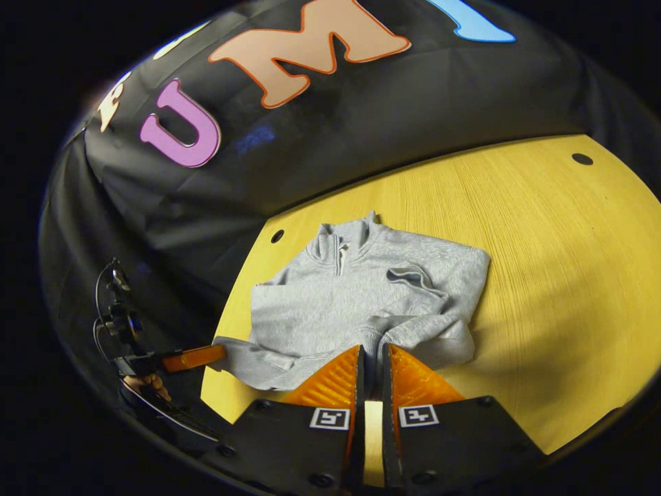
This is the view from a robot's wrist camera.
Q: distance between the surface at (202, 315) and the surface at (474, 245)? Somewhere around 115.4 cm.
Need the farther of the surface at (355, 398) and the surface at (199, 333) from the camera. The surface at (199, 333) is farther.
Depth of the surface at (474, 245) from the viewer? 29.8 cm, roughly.
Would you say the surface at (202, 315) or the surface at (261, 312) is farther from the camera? The surface at (202, 315) is more distant.
